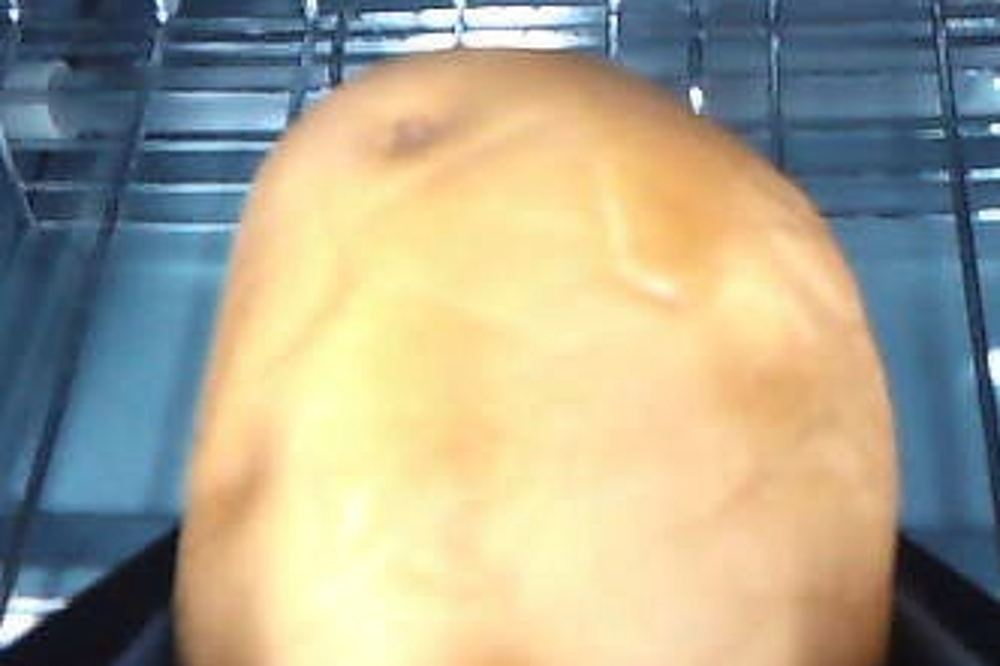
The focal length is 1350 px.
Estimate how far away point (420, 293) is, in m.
0.089
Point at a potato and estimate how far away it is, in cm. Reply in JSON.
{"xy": [546, 525], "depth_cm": 8.5}
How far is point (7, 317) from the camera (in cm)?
24.1
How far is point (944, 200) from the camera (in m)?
0.245
